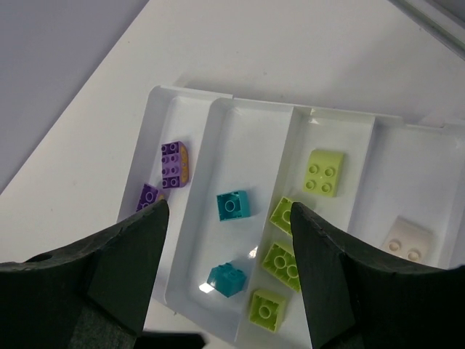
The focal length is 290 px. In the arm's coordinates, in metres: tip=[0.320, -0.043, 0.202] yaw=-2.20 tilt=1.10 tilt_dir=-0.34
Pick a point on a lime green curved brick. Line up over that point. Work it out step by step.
Lime green curved brick: pixel (323, 170)
Going straight down, the gripper lands at: (317, 212)
Error right in the image ≈ 0.012 m
Error up in the image ≈ 0.041 m
Image right, in the arm's axes = (cos(yaw), sin(yaw)) = (cos(-2.20), sin(-2.20)) = (-0.589, -0.808)
Image up, in the arm's axes = (-sin(yaw), cos(yaw)) = (0.808, -0.589)
Move = error right × image right + error up × image up = 0.012 × (-0.589, -0.808) + 0.041 × (0.808, -0.589) = (0.026, -0.034) m
New position = tip + move = (0.320, -0.043) + (0.026, -0.034) = (0.346, -0.077) m
Distance to move = √(0.026² + (-0.034)²) = 0.043 m
Lined up already (within 0.02 m)? 0.043 ≥ 0.02, so no
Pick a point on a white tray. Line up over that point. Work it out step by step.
White tray: pixel (251, 145)
Going straight down, the gripper lands at: (317, 212)
Error right in the image ≈ -0.077 m
Error up in the image ≈ 0.080 m
Image right, in the arm's axes = (cos(yaw), sin(yaw)) = (cos(-2.20), sin(-2.20)) = (-0.589, -0.808)
Image up, in the arm's axes = (-sin(yaw), cos(yaw)) = (0.808, -0.589)
Move = error right × image right + error up × image up = -0.077 × (-0.589, -0.808) + 0.080 × (0.808, -0.589) = (0.110, 0.015) m
New position = tip + move = (0.320, -0.043) + (0.110, 0.015) = (0.430, -0.028) m
Distance to move = √(0.110² + 0.015²) = 0.111 m
Lined up already (within 0.02 m)? 0.111 ≥ 0.02, so no
